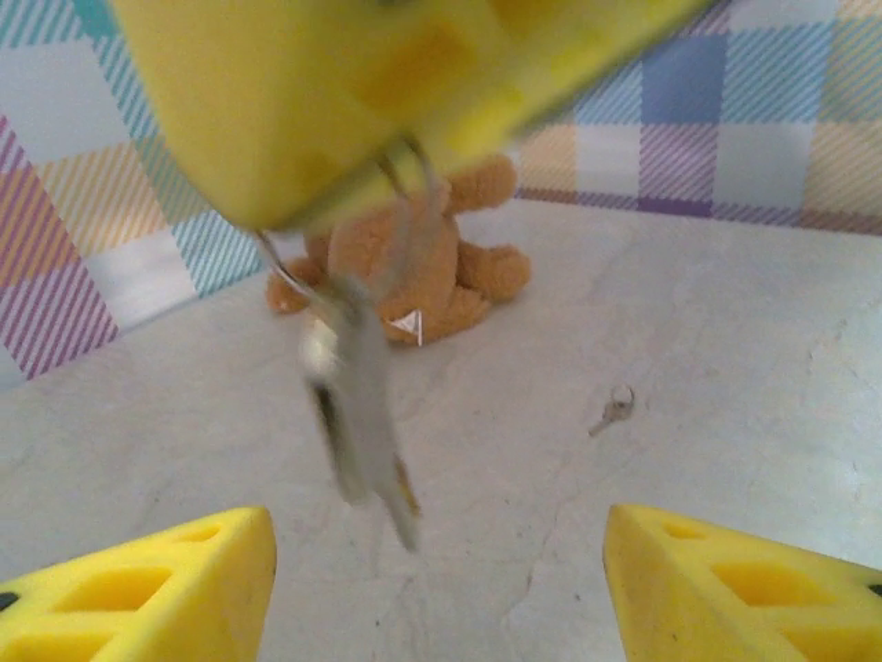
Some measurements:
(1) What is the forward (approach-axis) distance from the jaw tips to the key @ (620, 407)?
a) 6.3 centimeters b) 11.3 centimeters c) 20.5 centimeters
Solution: c
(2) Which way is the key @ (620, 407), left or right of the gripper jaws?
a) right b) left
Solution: a
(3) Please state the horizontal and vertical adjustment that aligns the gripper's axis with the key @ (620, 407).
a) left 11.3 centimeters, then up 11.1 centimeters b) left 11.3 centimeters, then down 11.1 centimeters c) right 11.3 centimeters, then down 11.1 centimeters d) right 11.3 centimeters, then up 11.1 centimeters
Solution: c
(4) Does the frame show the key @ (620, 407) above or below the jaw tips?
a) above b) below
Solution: a
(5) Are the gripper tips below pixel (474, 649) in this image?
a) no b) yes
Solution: a
